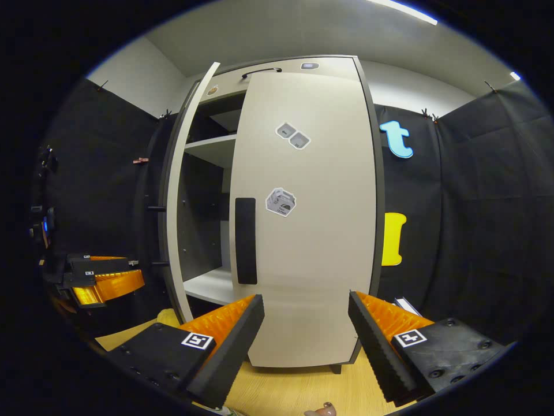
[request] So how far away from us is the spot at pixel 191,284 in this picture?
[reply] About 46.0 centimeters
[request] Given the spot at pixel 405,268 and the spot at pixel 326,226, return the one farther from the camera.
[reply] The spot at pixel 405,268
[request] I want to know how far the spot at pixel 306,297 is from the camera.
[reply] About 27.4 centimeters
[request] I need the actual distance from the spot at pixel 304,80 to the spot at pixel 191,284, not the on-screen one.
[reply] About 64.8 centimeters
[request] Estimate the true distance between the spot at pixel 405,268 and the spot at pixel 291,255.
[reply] About 90.6 centimeters
